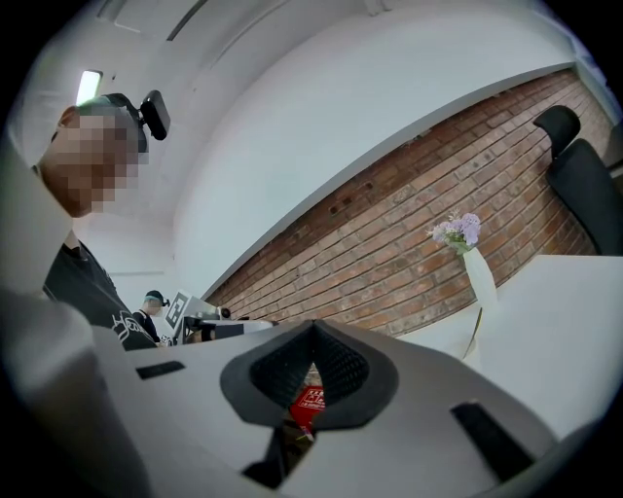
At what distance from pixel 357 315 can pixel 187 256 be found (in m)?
1.927

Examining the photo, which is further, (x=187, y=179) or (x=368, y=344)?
(x=187, y=179)

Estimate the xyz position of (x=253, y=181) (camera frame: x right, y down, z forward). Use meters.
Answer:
(-0.353, -0.404, 0.792)

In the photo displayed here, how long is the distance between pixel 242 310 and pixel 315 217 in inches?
36.84

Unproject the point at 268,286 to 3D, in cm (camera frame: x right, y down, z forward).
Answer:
(-29.0, 24.0, 91.1)

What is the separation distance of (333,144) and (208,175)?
133.5cm

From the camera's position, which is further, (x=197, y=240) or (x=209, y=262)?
(x=197, y=240)

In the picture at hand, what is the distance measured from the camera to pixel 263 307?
93.7cm

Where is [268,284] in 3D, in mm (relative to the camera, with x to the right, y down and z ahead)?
(-289, 227, 911)

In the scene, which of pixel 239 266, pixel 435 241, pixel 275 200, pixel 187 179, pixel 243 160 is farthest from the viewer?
pixel 187 179

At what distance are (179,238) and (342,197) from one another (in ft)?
7.642

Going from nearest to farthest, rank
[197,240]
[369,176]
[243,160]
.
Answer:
[369,176] < [243,160] < [197,240]

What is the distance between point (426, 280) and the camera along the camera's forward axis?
48.0 cm

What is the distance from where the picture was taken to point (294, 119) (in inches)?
25.73

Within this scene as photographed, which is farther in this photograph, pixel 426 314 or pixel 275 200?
pixel 275 200

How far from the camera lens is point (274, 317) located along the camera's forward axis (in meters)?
0.884

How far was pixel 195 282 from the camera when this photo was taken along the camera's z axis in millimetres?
1309

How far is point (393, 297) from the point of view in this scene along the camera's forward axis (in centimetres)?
54.3

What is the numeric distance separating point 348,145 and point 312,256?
0.530m

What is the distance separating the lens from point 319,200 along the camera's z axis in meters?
0.674

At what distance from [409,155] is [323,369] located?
2.529ft

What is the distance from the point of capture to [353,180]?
0.640 m

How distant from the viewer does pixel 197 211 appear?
1.298m
